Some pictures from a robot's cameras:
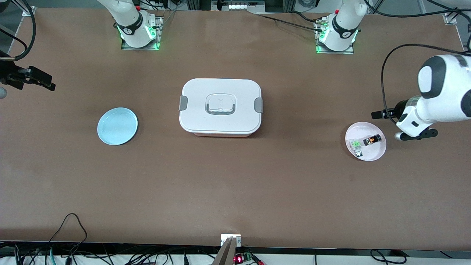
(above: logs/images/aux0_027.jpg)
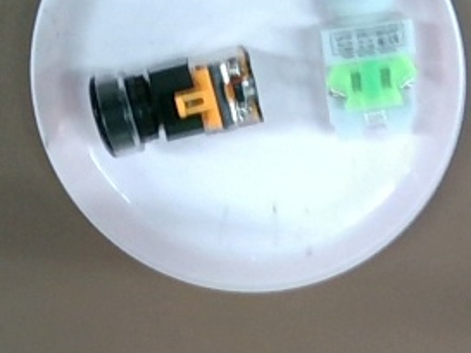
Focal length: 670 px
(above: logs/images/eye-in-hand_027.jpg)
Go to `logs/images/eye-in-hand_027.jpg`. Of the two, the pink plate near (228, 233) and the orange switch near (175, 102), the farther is the pink plate.
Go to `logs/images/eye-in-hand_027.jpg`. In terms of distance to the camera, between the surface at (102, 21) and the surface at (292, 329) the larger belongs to the surface at (292, 329).
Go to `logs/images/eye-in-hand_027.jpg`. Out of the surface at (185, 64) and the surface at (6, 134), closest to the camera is the surface at (185, 64).
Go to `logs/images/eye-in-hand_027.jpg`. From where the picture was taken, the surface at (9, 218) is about 34 cm away.
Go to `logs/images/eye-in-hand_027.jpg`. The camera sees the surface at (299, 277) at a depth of 32 cm.
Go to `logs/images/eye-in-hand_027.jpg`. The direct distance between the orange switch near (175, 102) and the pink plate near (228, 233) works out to 8 cm.
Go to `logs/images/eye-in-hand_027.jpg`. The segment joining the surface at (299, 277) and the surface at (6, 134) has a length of 16 cm.
